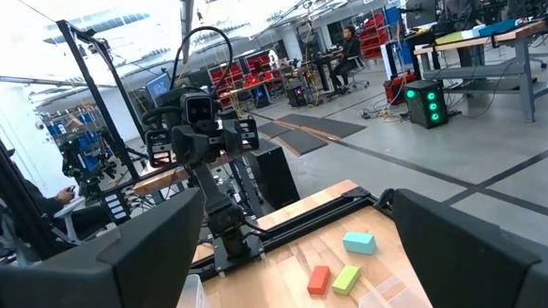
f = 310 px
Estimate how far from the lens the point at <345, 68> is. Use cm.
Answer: Maybe 583.8 centimeters.
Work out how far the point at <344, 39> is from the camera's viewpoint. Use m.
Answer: 5.475 meters, roughly.
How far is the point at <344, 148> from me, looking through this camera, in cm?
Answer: The camera is 374.6 centimeters from the point at <344, 148>.
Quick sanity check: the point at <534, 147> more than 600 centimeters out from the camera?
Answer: No
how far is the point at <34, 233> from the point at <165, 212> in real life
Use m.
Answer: approx 0.722 meters
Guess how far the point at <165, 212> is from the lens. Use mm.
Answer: The camera is 82 millimeters from the point at <165, 212>.
